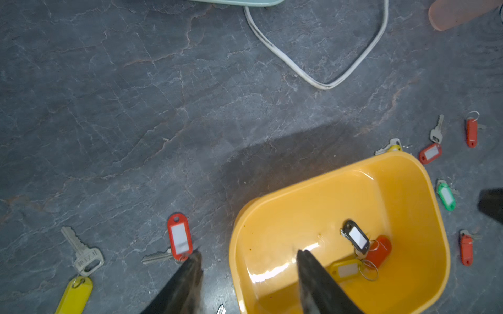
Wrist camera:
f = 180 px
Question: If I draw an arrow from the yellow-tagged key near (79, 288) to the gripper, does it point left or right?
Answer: right

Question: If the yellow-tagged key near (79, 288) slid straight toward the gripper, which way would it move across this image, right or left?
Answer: right

